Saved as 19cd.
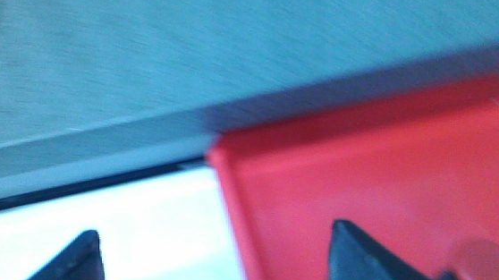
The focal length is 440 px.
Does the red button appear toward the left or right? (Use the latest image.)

right

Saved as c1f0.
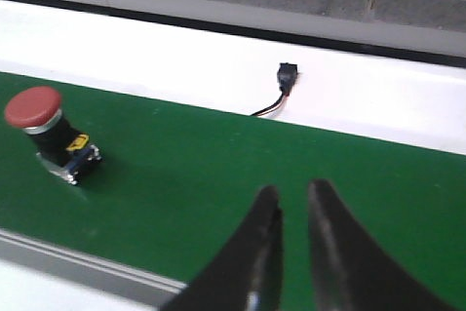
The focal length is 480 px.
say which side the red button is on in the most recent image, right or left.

left

